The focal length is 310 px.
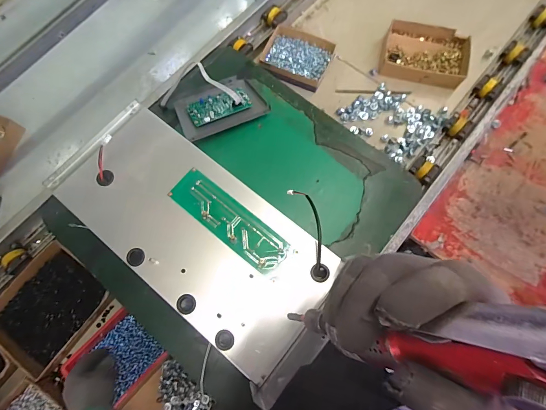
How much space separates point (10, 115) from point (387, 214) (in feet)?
2.781

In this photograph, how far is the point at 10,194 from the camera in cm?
63.9

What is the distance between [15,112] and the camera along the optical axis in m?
0.671

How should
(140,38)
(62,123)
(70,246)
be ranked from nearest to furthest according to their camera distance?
(70,246) < (62,123) < (140,38)

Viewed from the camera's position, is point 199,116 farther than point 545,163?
No

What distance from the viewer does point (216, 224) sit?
1.507ft

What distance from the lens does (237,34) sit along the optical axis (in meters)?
0.829

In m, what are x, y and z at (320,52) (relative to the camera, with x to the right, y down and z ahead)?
(0.129, -0.420, 0.877)

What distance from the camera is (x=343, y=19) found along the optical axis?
950 millimetres

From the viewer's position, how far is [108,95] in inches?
29.16

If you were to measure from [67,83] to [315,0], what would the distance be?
29.23 inches

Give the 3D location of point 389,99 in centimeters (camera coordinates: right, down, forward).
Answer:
(30.6, -27.9, 85.3)

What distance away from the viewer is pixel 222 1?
85.2 centimetres

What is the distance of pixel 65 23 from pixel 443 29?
925 mm

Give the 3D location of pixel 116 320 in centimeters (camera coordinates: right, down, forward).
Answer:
(-31.7, 23.2, 61.3)

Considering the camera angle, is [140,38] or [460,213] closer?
[460,213]

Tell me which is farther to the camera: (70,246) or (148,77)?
(148,77)

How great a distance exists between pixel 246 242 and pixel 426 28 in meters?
0.847

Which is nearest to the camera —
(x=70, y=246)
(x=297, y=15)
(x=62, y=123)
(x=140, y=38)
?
(x=70, y=246)

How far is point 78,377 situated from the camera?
0.480 meters

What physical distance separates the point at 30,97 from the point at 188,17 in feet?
1.450

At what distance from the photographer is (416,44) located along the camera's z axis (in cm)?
89.8

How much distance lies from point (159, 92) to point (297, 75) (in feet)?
1.175
